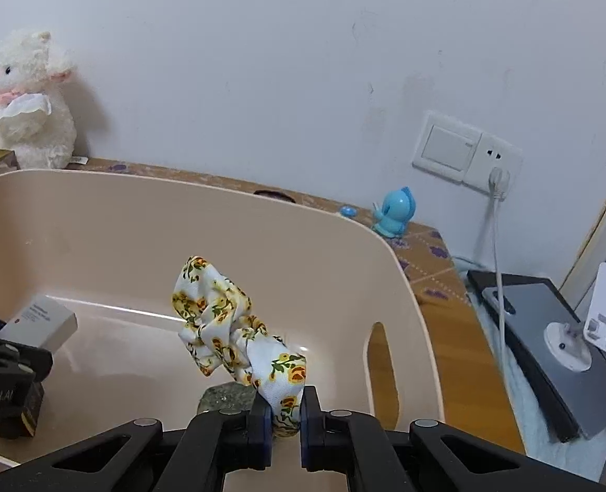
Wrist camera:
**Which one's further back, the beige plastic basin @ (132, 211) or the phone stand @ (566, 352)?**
the phone stand

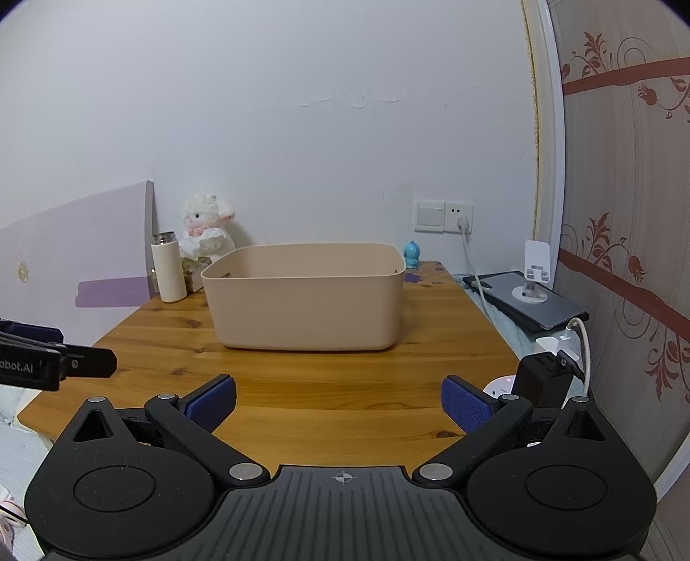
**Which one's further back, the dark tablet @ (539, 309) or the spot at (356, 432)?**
the dark tablet @ (539, 309)

